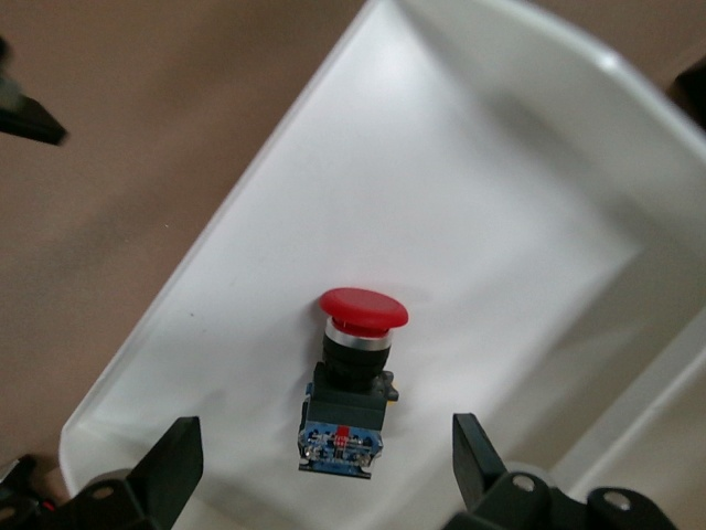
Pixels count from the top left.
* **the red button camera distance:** 18.2 cm
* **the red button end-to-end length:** 3.9 cm
